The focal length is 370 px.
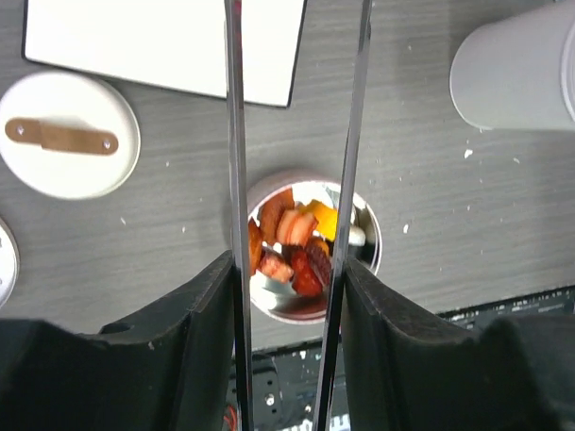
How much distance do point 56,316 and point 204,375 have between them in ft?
1.155

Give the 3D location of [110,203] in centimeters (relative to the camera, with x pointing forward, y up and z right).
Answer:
(34.7, 1.1, -16.5)

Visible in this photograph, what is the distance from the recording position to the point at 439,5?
0.359 m

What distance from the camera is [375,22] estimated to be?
1.154 ft

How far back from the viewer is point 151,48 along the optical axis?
1.006ft

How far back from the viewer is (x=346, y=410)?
0.455m

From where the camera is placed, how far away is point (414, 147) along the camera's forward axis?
0.391 metres

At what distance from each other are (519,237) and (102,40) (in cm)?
48.7

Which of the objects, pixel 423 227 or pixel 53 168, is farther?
pixel 423 227

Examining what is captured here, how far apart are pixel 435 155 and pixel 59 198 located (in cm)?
37.6

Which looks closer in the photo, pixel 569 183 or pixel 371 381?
pixel 371 381

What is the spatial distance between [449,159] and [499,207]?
93 mm

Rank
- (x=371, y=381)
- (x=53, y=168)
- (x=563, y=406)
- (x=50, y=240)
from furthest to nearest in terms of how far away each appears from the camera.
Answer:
(x=50, y=240) > (x=53, y=168) > (x=371, y=381) > (x=563, y=406)

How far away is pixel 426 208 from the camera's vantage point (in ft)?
1.349

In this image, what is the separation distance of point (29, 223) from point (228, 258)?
29.5 cm

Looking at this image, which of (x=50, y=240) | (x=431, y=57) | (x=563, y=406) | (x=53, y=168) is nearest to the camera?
(x=563, y=406)

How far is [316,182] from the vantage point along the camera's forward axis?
0.314 metres

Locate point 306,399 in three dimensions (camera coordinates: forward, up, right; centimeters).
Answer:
(44.0, -22.0, 2.3)

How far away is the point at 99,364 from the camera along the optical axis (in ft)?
0.148

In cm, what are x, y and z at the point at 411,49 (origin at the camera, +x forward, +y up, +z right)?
(36.5, 16.5, 12.3)

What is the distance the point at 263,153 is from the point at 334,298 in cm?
25.1

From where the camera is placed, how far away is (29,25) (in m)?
0.282

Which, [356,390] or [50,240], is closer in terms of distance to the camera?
[356,390]
